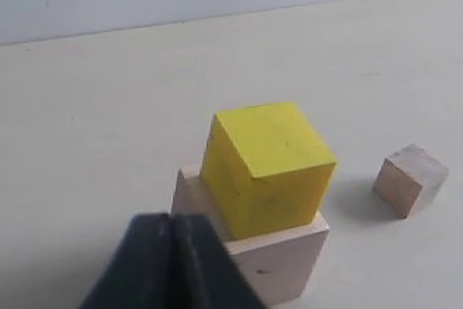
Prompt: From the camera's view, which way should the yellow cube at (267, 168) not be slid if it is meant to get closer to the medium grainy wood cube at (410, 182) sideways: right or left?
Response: left

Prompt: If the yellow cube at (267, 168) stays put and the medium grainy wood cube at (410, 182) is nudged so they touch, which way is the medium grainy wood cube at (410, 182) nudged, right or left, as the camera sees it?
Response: left

